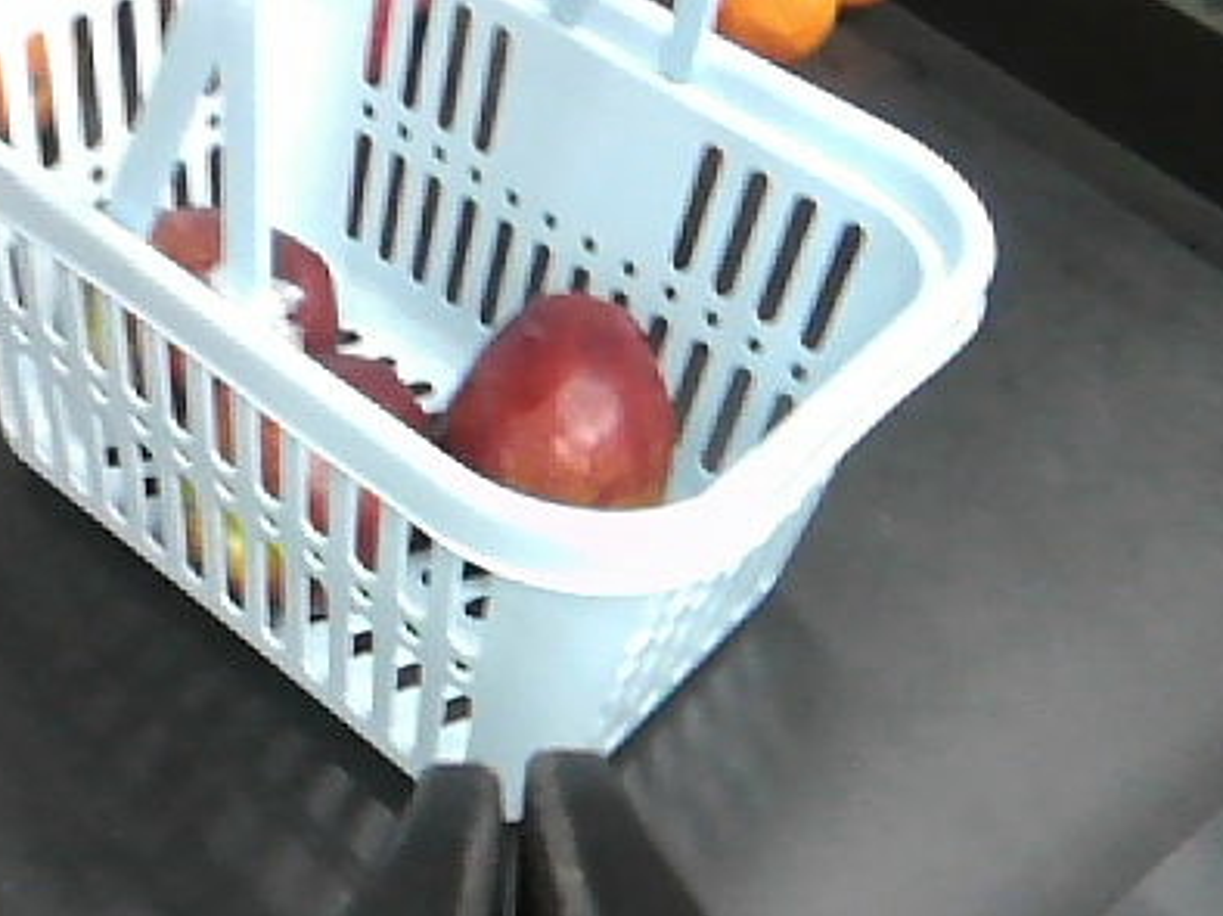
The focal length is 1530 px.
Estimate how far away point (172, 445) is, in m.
0.408
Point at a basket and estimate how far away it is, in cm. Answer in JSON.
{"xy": [429, 69], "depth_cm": 50.8}
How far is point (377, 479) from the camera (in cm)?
32.0
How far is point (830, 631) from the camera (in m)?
0.500
